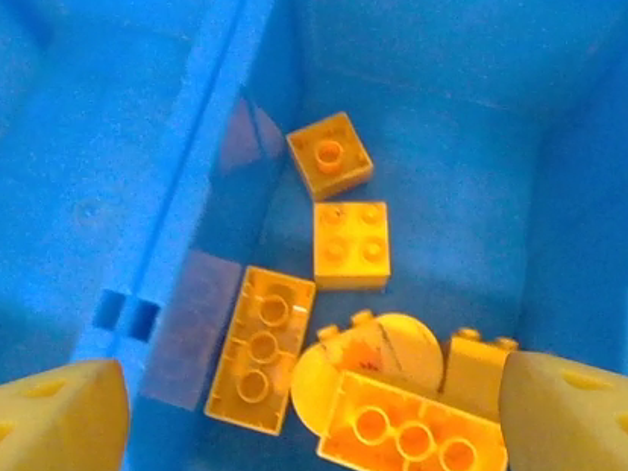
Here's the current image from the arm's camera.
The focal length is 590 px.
How far forward of the tool tip is the orange-yellow legos located at (x=337, y=252), along the tool axis?
Answer: about 14.0 cm
On which side, left or right, of the fingers is the orange-yellow legos located at (x=337, y=252)?
Answer: right
